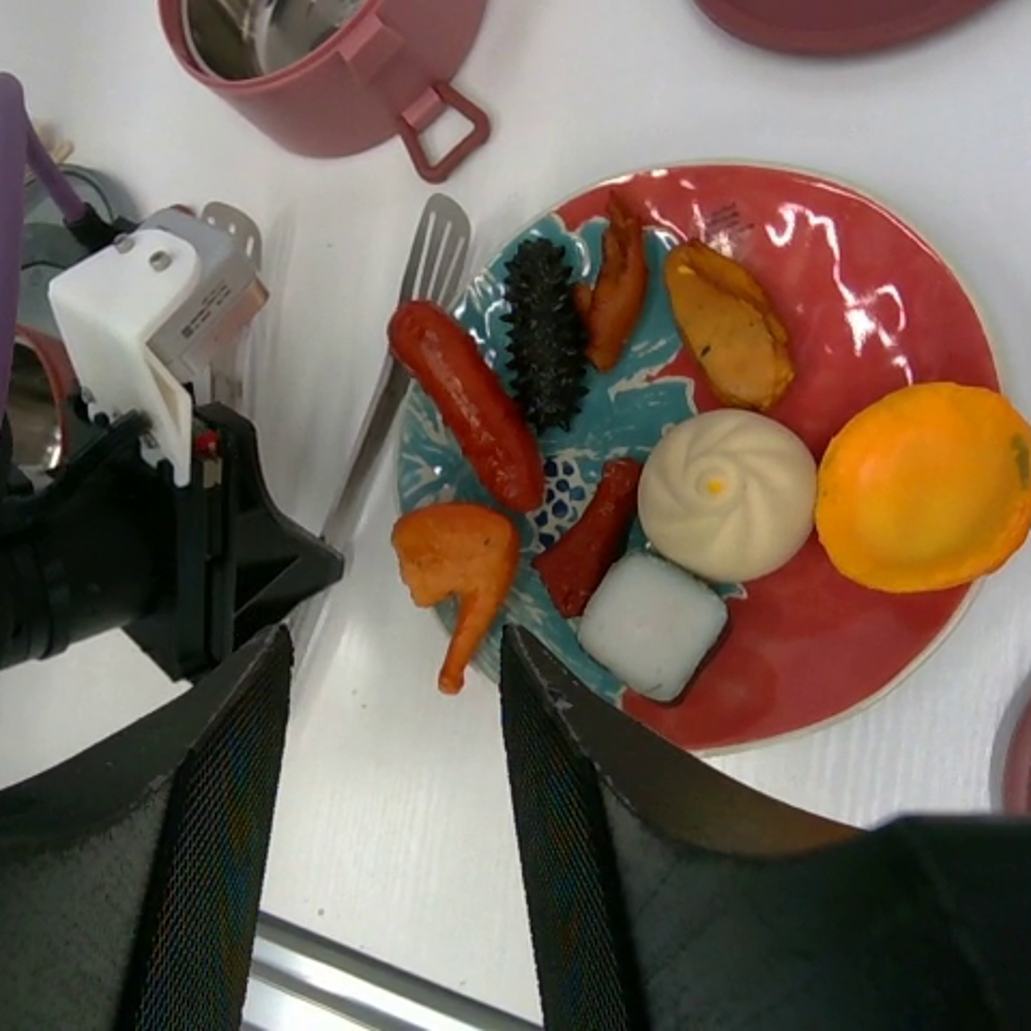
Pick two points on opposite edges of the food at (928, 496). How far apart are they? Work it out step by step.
Real span ≈ 6.0 cm
Opposite edges: (928, 385), (928, 589)
Span in pixels = 589 − 385 = 204 px
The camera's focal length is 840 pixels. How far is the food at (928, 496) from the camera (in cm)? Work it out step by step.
Distance = focal length × real span / span in pixels = 840 × 6.0 / 204 = 24.7 cm
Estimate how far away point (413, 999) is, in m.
0.351
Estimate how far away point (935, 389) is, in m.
0.246
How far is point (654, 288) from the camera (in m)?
0.321
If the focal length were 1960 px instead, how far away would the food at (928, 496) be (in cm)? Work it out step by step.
Distance = focal length × real span / span in pixels = 1960 × 6.0 / 204 = 57.6 cm
